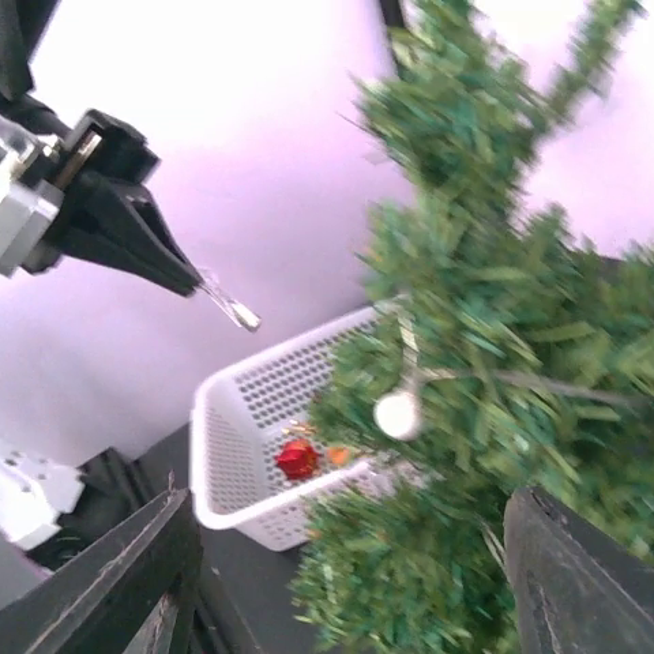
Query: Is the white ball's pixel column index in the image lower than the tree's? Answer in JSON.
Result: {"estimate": "yes"}
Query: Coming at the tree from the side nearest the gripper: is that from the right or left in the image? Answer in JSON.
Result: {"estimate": "left"}
